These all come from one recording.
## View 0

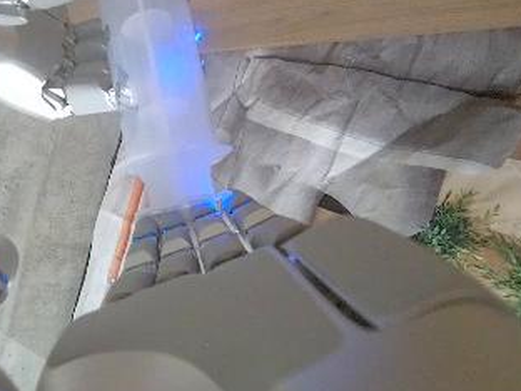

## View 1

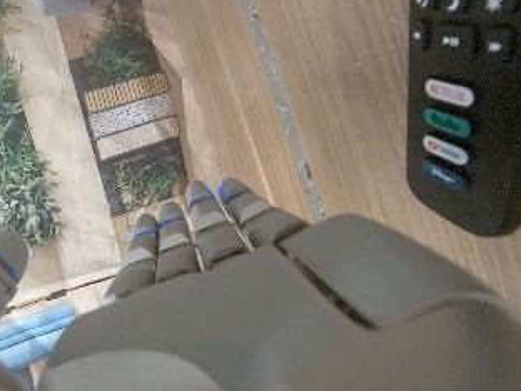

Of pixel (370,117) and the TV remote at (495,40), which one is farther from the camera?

pixel (370,117)

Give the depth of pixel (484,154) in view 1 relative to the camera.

5.5 inches

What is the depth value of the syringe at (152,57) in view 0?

7.0 inches

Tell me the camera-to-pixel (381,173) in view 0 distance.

23.2 inches

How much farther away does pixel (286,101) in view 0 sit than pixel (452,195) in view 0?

6.6 inches

